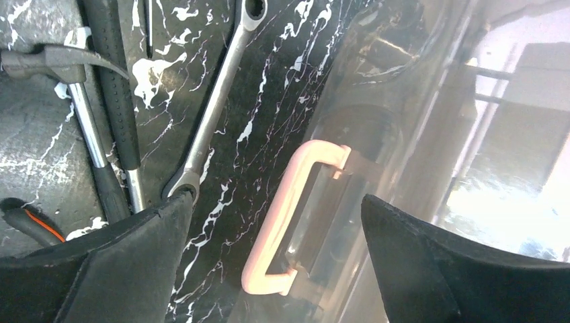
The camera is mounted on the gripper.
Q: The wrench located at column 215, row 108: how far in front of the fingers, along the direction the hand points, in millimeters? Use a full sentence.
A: Projected onto the approach axis, the distance from the fingertips to the wrench located at column 215, row 108 comes to 141 millimeters.
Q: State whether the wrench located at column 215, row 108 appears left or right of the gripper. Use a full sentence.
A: The side of the gripper that the wrench located at column 215, row 108 is on is the left.
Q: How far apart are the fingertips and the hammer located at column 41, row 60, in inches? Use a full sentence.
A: The straight-line distance between the gripper tips and the hammer located at column 41, row 60 is 6.5 inches.
